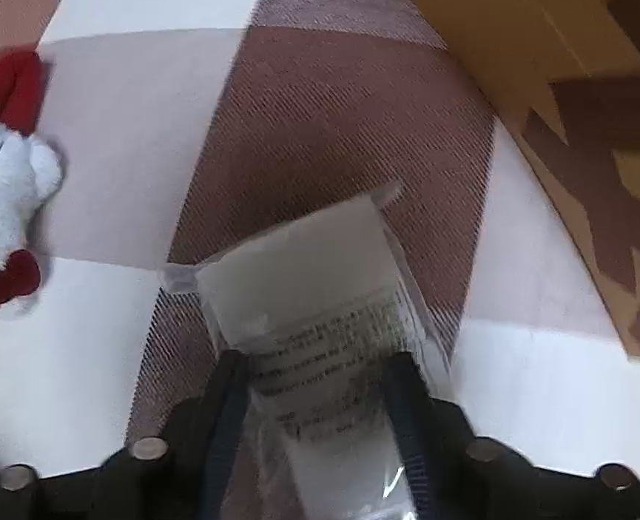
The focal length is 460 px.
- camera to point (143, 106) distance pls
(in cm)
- 16.6 centimeters
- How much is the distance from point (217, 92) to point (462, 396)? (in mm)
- 147 millimeters
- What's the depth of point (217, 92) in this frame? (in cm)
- 16.6 centimeters
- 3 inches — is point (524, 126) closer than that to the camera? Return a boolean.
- False
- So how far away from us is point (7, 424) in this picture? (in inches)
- 6.0 inches
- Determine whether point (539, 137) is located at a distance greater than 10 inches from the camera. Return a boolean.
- False
